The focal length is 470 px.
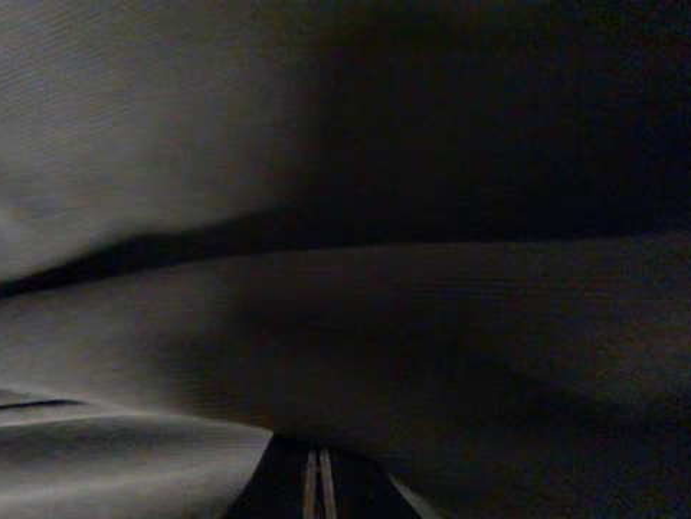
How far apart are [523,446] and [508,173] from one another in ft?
0.17

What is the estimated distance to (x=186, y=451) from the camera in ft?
0.35

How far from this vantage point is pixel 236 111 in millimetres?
83

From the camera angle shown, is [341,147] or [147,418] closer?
[341,147]

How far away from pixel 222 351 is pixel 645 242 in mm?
77

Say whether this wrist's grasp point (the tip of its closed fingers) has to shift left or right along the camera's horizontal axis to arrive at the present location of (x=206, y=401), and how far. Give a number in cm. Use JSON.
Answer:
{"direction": "left", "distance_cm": 2.2}

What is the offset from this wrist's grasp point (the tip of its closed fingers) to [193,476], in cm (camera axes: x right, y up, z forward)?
(-3.0, -1.8, 1.5)

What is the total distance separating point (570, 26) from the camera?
74 mm

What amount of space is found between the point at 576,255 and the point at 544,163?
0.02m

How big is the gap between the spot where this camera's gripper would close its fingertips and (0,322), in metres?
0.07

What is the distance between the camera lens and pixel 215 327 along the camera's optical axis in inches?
3.54

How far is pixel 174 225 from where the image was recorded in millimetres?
92

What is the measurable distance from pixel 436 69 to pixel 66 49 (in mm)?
67

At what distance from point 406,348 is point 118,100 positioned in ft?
0.23

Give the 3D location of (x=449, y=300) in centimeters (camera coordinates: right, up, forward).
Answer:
(1.9, -0.7, 8.6)

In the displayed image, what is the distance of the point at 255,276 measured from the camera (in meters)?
0.09

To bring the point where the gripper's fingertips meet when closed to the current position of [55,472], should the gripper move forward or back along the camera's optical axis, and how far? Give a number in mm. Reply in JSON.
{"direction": "forward", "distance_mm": 19}

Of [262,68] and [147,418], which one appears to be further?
[147,418]

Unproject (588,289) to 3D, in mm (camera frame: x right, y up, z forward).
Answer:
(41, -5, 83)

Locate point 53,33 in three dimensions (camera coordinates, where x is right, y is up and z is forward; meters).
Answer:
(-0.054, 0.042, 0.082)

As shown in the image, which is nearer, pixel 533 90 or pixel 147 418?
pixel 533 90

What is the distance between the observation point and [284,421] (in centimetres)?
8.0

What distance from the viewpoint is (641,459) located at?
9.2 centimetres

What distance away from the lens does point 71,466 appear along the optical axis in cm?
11.3
